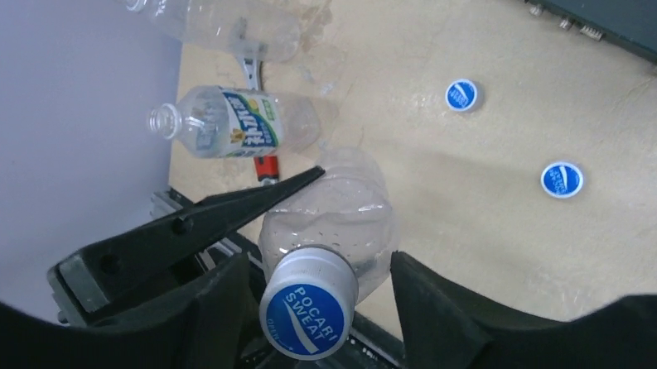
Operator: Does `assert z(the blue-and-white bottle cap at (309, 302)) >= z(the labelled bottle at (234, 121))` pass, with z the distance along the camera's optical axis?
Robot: No.
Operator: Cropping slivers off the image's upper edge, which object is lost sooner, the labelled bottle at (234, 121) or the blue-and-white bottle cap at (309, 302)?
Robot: The labelled bottle.
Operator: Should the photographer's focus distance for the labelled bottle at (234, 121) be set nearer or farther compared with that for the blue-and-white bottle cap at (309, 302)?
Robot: Farther.
